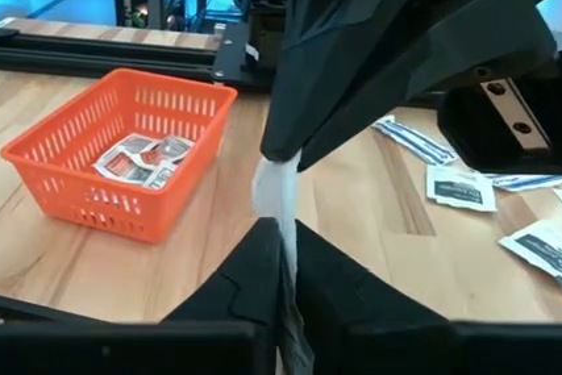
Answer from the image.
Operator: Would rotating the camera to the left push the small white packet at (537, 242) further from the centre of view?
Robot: yes
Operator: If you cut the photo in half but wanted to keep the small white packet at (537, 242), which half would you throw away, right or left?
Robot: left
